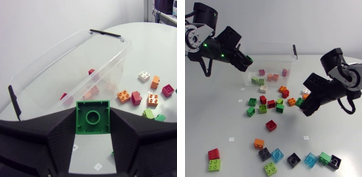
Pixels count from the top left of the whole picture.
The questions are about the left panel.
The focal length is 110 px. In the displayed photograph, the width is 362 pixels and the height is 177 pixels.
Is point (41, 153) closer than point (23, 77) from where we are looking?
Yes

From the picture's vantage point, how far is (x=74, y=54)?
34.5 cm

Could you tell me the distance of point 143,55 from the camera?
448mm

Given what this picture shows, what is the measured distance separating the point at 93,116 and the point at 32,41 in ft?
1.56

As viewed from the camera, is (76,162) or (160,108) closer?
(76,162)

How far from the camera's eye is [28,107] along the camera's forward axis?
0.25m

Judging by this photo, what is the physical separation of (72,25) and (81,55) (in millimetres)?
292

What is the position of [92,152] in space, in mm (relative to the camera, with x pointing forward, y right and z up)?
(262, 8, -169)

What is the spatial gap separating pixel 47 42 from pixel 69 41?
9.27 inches

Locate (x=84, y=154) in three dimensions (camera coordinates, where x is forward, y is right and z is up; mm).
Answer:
(262, -13, -176)

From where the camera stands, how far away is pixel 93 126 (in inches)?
3.93

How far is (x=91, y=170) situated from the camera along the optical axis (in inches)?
9.04

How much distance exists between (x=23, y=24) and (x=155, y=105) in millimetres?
576

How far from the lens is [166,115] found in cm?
26.7

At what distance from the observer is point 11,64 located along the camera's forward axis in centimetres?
39.6

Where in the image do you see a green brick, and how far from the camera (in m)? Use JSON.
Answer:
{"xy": [93, 117], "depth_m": 0.103}

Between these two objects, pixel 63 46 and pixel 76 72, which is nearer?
pixel 63 46

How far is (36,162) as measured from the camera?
0.04 meters
